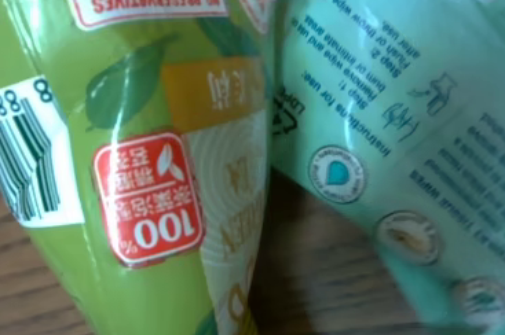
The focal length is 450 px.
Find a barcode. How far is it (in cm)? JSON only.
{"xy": [13, 116], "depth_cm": 6.5}
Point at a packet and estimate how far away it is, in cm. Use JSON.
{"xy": [102, 50], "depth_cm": 5.9}
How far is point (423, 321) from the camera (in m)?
0.118
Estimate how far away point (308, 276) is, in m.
0.125
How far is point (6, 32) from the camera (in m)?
0.061
